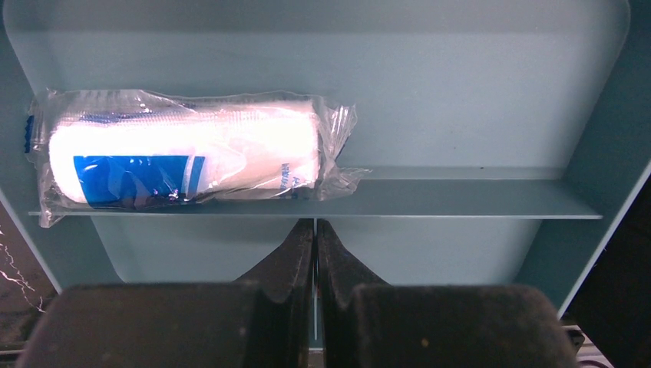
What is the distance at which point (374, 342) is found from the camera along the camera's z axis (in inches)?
1.19

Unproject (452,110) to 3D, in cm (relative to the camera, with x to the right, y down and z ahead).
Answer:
(5.0, -2.9, 12.4)

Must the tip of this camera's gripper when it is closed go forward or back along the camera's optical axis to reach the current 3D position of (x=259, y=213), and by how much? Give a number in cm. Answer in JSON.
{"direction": "back", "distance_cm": 3.8}

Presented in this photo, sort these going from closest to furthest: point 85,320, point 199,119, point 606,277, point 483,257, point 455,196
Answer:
1. point 85,320
2. point 199,119
3. point 455,196
4. point 483,257
5. point 606,277

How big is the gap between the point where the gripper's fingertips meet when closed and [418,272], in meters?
0.06

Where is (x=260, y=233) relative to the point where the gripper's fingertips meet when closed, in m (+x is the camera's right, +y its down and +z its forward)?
(-0.024, 0.003, 0.002)

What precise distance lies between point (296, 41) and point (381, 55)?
29 mm

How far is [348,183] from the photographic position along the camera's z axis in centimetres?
12.9

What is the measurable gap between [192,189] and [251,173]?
2.0 cm

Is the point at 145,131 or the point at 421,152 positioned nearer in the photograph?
the point at 145,131

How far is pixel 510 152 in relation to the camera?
0.441 ft

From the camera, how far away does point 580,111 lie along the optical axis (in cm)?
12.1

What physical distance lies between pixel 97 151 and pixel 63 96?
0.03 m

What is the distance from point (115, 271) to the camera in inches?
6.39

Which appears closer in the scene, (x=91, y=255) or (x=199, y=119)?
(x=199, y=119)

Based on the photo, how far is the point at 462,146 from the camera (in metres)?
0.13

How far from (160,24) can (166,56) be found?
0.033 ft

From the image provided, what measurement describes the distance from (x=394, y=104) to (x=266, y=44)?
0.05 m

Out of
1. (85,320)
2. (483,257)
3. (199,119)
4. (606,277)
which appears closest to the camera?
(85,320)

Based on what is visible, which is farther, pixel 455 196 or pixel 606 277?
pixel 606 277

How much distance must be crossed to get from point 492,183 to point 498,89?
0.133 ft

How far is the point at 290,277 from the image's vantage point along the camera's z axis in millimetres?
82

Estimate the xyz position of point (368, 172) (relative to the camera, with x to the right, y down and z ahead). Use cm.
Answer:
(2.0, -0.6, 13.4)

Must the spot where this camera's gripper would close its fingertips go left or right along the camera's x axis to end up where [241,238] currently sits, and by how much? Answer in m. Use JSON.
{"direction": "left", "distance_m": 0.033}

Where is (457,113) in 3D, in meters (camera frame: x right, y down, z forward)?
(0.052, -0.028, 0.125)

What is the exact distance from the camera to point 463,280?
0.18 meters

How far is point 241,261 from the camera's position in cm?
16.1
